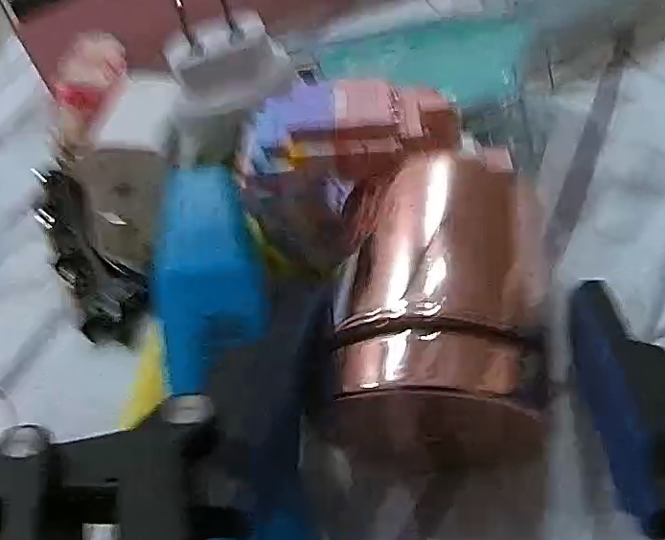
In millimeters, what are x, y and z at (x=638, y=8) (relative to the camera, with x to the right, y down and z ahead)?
(108, -91, 174)

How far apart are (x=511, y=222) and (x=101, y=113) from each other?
133 mm

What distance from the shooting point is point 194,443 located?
81mm

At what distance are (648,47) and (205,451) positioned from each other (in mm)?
184

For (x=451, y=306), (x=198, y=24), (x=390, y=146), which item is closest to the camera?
(x=451, y=306)

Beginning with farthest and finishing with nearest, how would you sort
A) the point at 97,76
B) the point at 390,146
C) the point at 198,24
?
the point at 198,24
the point at 97,76
the point at 390,146

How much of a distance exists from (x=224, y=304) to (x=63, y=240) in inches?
3.47

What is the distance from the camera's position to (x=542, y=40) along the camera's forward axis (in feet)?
0.567

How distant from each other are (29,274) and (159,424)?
5.26 inches

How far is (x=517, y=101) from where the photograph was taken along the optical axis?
0.139 metres

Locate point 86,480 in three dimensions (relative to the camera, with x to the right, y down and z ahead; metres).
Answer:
(-0.036, 0.032, 0.077)

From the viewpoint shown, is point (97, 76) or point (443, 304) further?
point (97, 76)

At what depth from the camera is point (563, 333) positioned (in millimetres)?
125

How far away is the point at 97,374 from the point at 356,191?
91mm

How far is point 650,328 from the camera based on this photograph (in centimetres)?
11.7

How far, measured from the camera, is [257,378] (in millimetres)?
93

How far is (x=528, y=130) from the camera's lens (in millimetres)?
160

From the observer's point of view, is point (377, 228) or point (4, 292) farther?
point (4, 292)

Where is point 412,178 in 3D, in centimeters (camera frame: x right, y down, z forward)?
(1.6, -1.8, 11.5)

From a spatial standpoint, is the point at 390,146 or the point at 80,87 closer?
the point at 390,146

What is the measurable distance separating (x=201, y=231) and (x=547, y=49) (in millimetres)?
127

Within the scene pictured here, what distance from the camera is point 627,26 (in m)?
0.178

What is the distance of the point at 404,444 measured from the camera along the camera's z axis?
0.107 m
